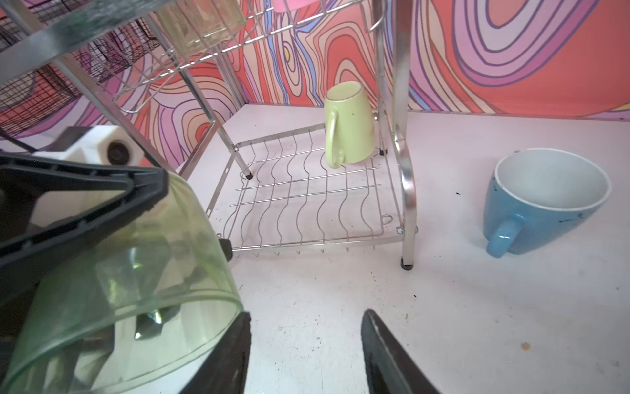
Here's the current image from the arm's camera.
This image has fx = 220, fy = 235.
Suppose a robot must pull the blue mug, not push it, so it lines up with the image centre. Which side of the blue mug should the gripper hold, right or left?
Left.
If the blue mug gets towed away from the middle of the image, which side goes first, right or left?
Right.
